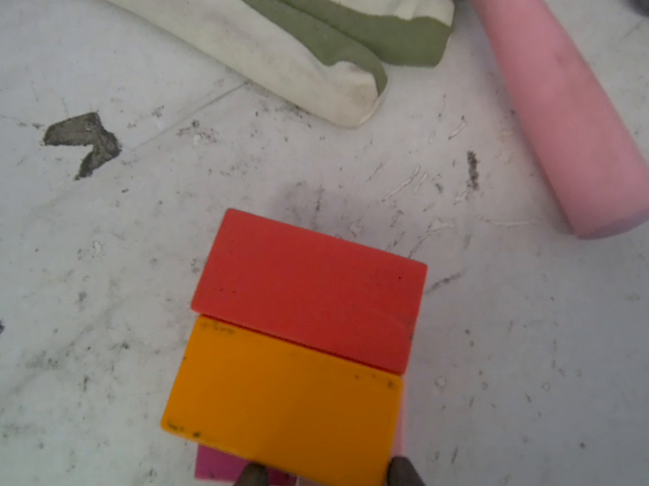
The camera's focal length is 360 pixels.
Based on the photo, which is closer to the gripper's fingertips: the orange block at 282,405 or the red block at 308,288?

orange block

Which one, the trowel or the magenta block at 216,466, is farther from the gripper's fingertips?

trowel

